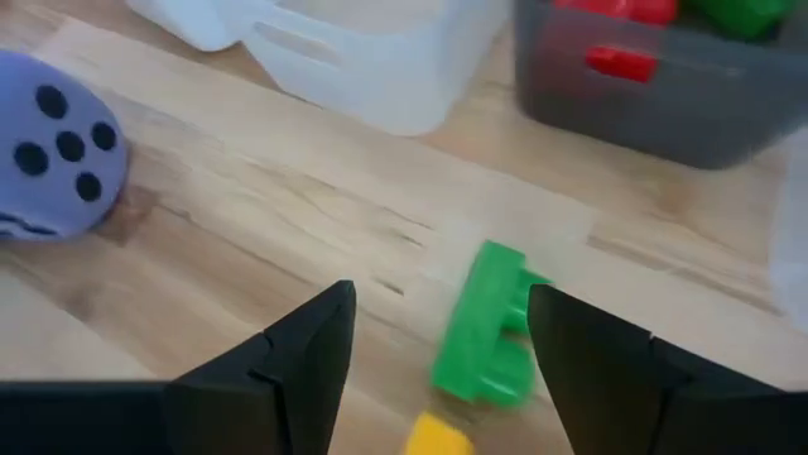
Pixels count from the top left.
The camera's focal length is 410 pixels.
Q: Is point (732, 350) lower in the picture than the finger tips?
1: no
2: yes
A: 2
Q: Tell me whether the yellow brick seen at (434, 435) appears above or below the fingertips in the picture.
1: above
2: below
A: 2
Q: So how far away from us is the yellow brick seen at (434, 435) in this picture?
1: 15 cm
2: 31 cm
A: 1
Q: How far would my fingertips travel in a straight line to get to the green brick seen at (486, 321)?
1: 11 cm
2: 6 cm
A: 2
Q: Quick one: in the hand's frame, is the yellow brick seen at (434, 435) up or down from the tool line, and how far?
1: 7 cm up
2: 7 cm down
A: 2
